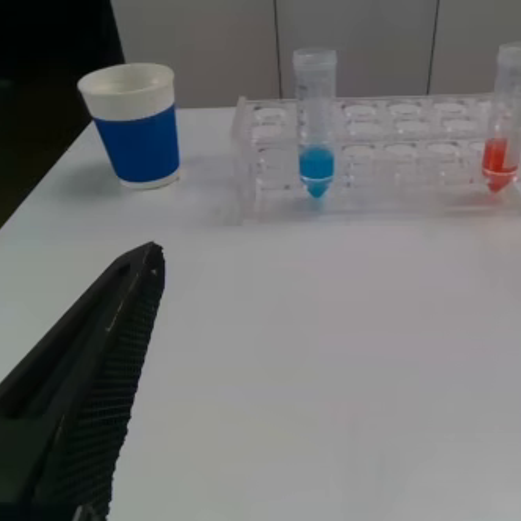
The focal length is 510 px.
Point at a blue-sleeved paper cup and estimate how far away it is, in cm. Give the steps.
Position in the image: (121, 120)
Edge pixels: (125, 65), (133, 186)
Size in the image = sqrt((133 - 125)**2 + (186 - 65)**2) = 121 px
True size ~ 10.6 cm
Distance = focal length * true size / size in the image = 510 * 10.6 / 121 = 44.7 cm
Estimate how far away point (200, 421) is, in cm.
27.1
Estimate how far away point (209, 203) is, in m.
0.441
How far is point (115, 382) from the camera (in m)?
0.088
